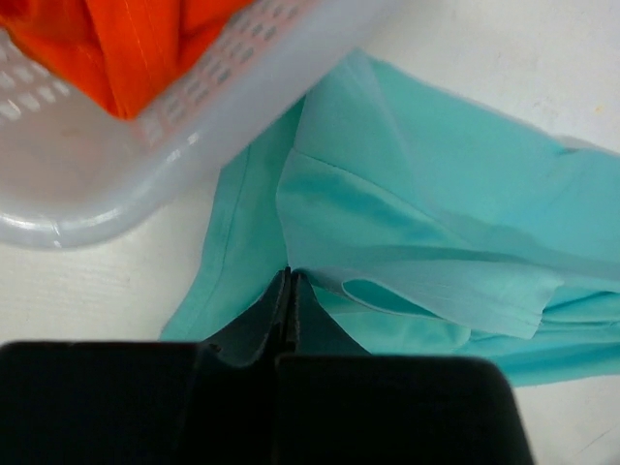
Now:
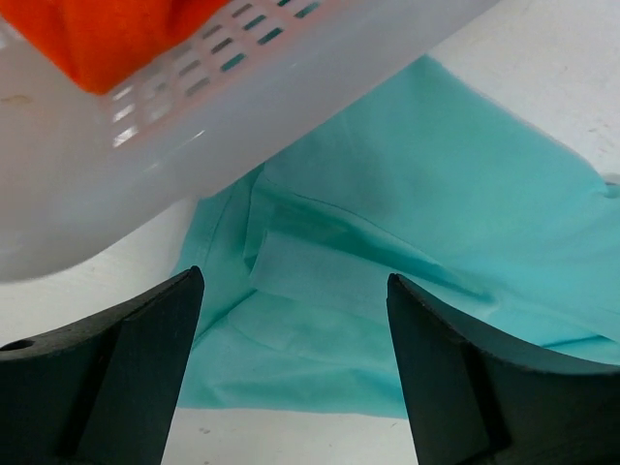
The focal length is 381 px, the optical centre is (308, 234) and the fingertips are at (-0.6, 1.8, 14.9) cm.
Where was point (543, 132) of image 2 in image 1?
[495, 110]
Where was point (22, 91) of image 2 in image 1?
[72, 127]
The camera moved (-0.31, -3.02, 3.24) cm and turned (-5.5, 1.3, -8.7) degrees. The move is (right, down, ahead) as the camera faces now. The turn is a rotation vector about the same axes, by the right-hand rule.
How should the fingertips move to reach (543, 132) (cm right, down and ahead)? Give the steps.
In image 1: (495, 110)
Lens distortion: small
Without the rotation = (495, 110) rotated by (5.5, -1.3, 8.7) degrees = (510, 100)
Shift in x = 510 - 543 = -33 px
Pixels from centre = 510 - 308 = 202 px
Depth = (focal length * move right - pixels from centre * move ahead) / shift = (381 * (-0.31) - 202 * 3.24) / (-33) = (-118.11 - 654.48) / (-33) = -772.59 / (-33) = 23.4 cm
Right of the camera: about 14.7 cm
Down from the camera: about -6.4 cm
From the fingertips = (right, down, depth) - fingertips = (14.7, -6.4, 23.4) - (-0.6, 1.8, 14.9) = (15.3, -8.2, 8.5) cm
Between the fingers? no
